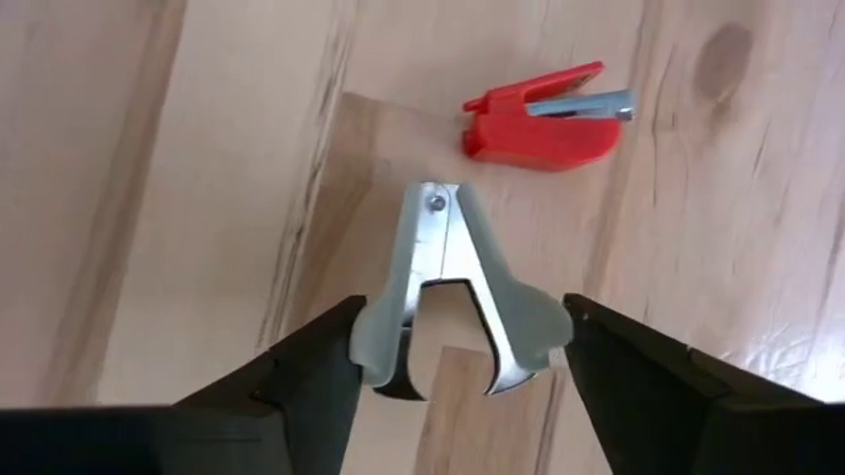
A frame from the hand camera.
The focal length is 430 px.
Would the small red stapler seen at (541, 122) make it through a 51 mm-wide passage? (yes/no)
Yes.

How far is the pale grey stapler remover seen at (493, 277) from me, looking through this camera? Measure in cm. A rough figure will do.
10 cm.

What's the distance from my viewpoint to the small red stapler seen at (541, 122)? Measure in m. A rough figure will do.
0.11 m.

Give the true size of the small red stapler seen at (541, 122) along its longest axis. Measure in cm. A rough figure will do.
5 cm.

